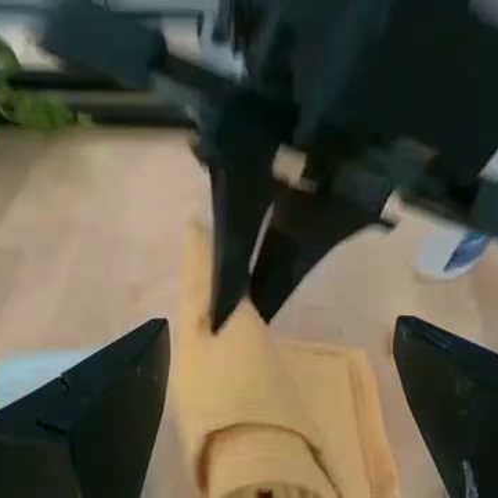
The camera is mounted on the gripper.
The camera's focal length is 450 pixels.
- How far is the cloth at column 240, row 399 from where the fingertips are? I need it in centimetres.
- 4.9 centimetres
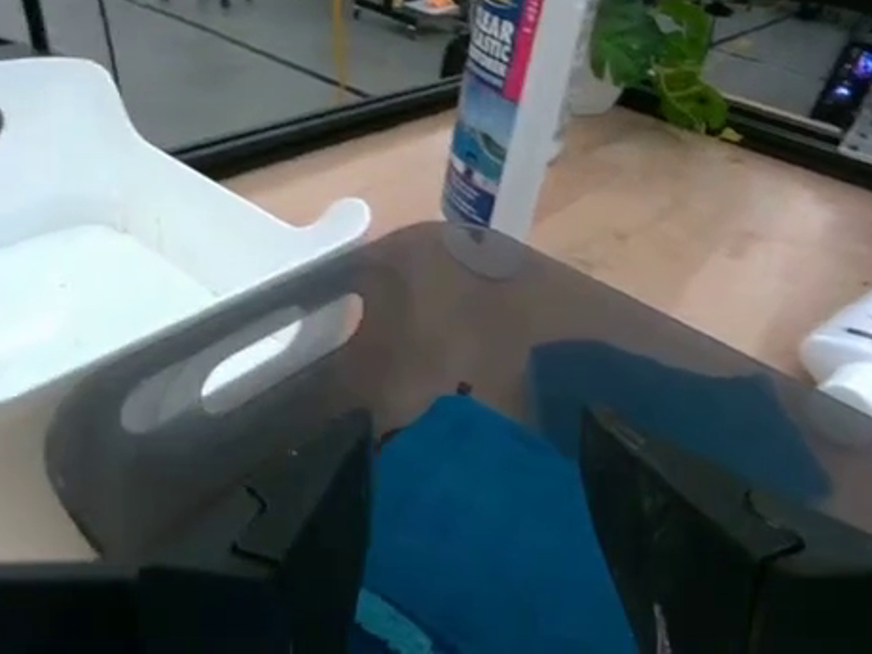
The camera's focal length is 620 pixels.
- How far is the white cap at column 863, row 385 from where the fingertips are? I need it in centimetres.
- 22.4 centimetres
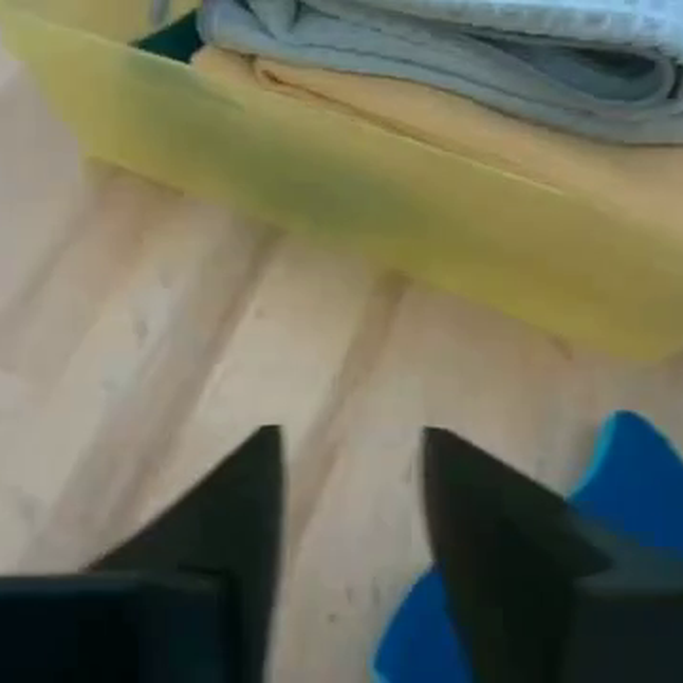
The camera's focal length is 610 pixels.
- How far is the blue sponge at column 642, row 494 from where the fingertips are? I need it in centimetres.
- 11.7 centimetres
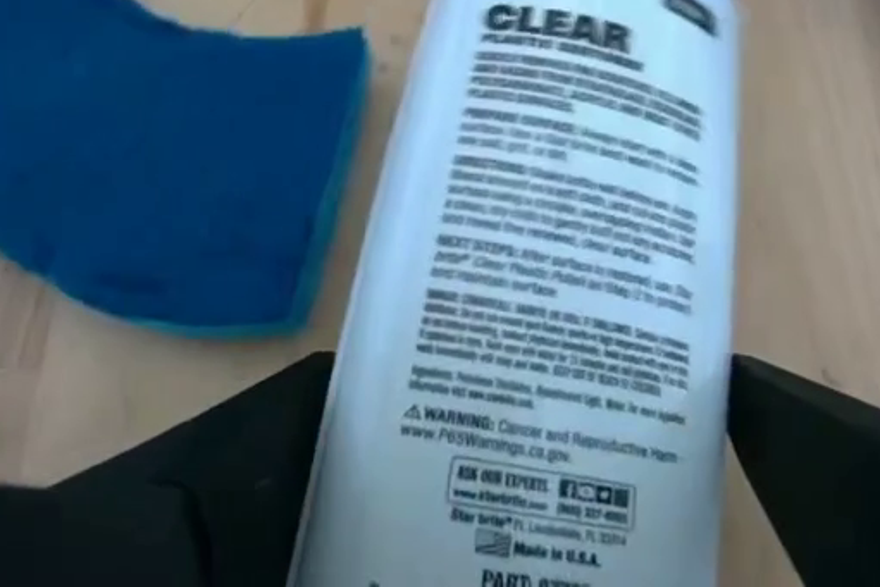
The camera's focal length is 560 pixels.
- How far is the blue sponge at column 140, row 140 from where the fingertips are? I need it in centimetres.
- 9.5 centimetres
